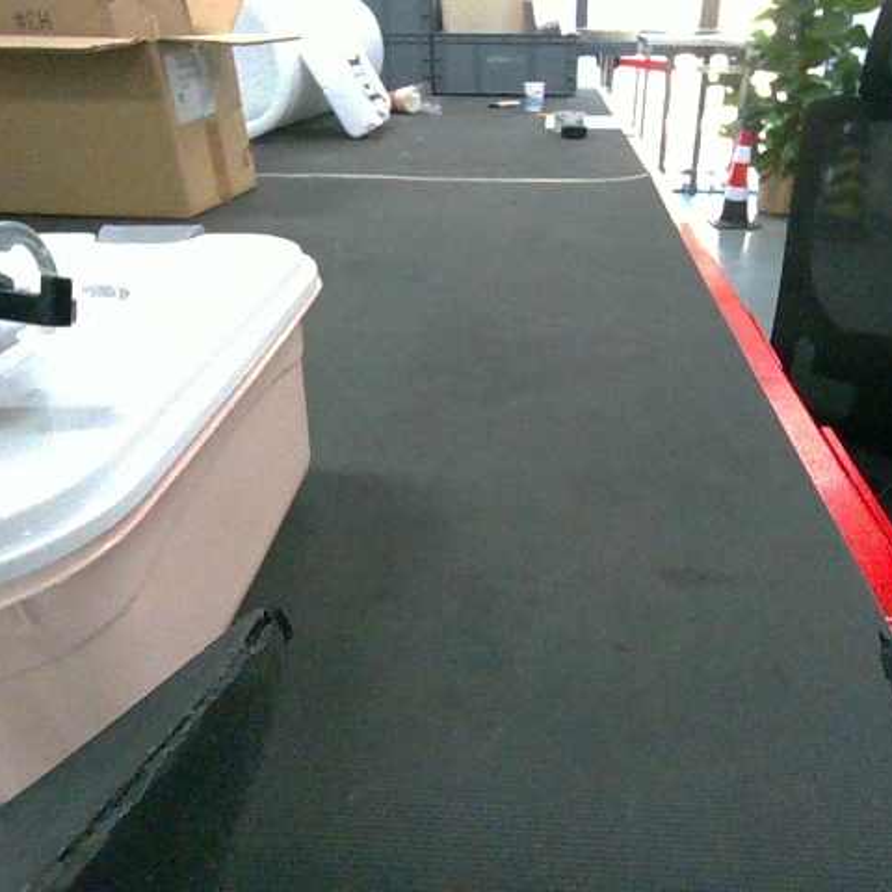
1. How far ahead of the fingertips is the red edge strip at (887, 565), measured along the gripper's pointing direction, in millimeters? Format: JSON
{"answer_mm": 289}
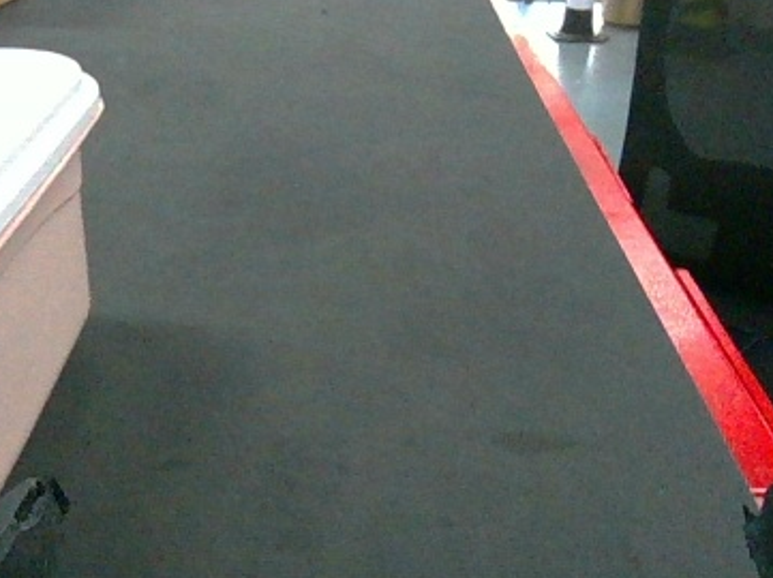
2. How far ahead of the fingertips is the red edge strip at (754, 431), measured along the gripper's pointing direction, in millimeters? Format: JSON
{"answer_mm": 289}
